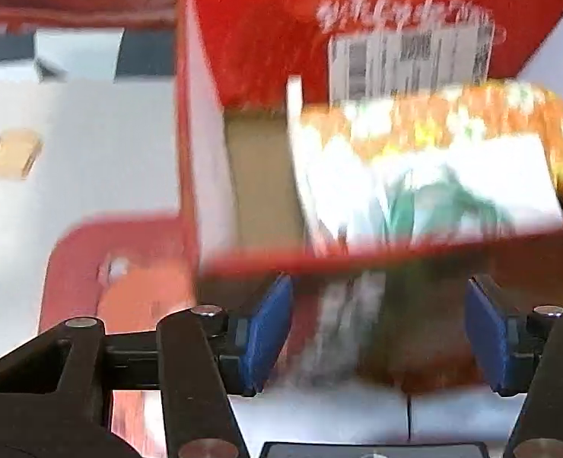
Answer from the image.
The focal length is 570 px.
how far is it the spot at pixel (115, 206) to the spot at pixel (402, 114)
Report lengths in cm. Digits only. 19.1
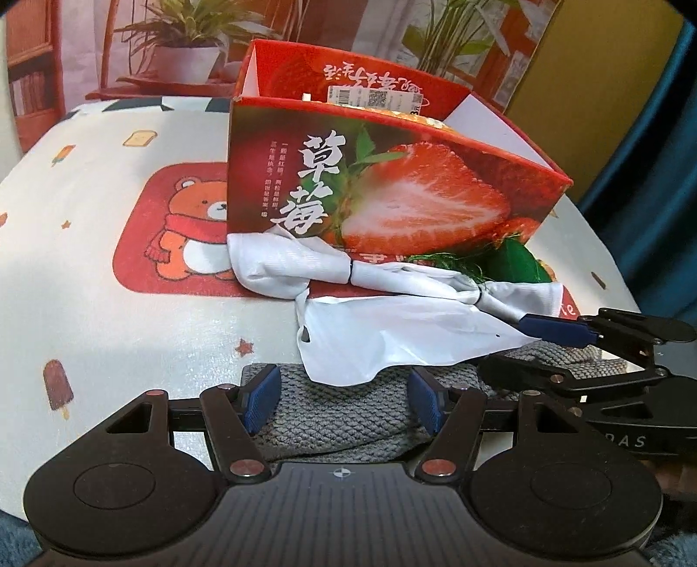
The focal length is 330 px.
how far is it the spot at pixel (200, 246) to the spot at pixel (394, 159)
Report lengths in cm. Digits only. 16.0
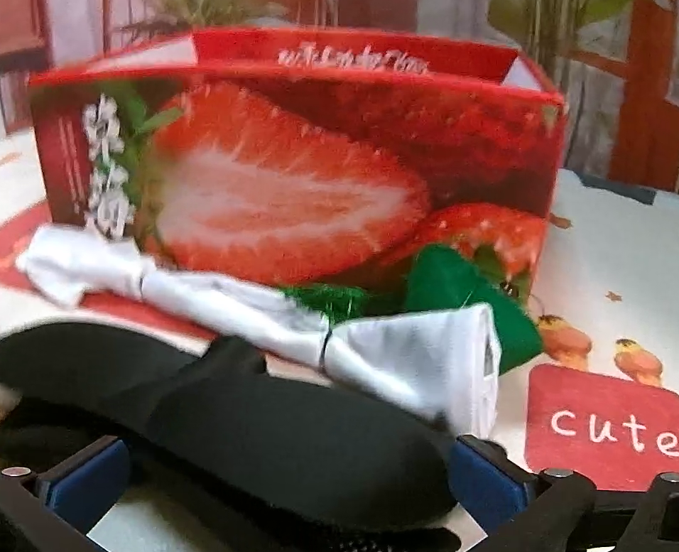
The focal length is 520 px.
how far is it the spot at pixel (494, 227) to the spot at pixel (646, 39)
Report lengths in cm. Digits only. 52.9
